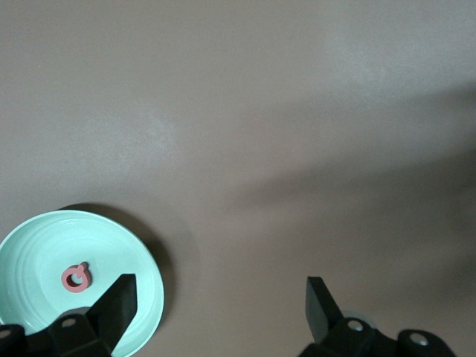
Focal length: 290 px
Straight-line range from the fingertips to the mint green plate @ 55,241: 0.27 meters.
